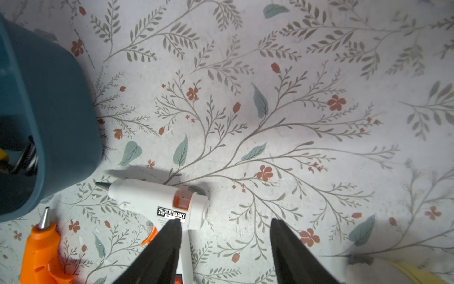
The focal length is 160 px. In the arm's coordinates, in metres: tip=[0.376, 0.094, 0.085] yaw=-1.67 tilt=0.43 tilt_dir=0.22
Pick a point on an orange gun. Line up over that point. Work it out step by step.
Orange gun: at (41, 270)
Spot straight below the gripper: (235, 186)
Offset right in the image ≈ -0.230 m
Offset up in the image ≈ -0.103 m
Image right, in the arm's axes = (cos(yaw), sin(yaw)) = (cos(-1.67), sin(-1.67)) = (-0.099, -0.995)
Image up, in the arm's axes = (-sin(yaw), cos(yaw)) = (0.995, -0.099)
Move = offset right · image right + offset up · image up = -0.230 · (-0.099, -0.995) + (-0.103) · (0.995, -0.099) = (-0.080, 0.239) m
New position = tip + move = (0.376, 0.094) + (-0.080, 0.239) = (0.296, 0.333) m
Distance to move = √((-0.080)² + 0.239²) = 0.252 m
Lined up before the move (within 0.02 m)? 0.252 ≥ 0.02, so no
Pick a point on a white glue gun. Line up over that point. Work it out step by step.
White glue gun: at (163, 202)
Spot straight below the gripper: (235, 186)
Offset right in the image ≈ -0.070 m
Offset up in the image ≈ -0.011 m
Image right, in the arm's axes = (cos(yaw), sin(yaw)) = (cos(-1.67), sin(-1.67)) = (-0.099, -0.995)
Image up, in the arm's axes = (-sin(yaw), cos(yaw)) = (0.995, -0.099)
Move = offset right · image right + offset up · image up = -0.070 · (-0.099, -0.995) + (-0.011) · (0.995, -0.099) = (-0.004, 0.071) m
New position = tip + move = (0.376, 0.094) + (-0.004, 0.071) = (0.372, 0.165) m
Distance to move = √((-0.004)² + 0.071²) = 0.071 m
Lined up before the move (within 0.02 m)? 0.071 ≥ 0.02, so no
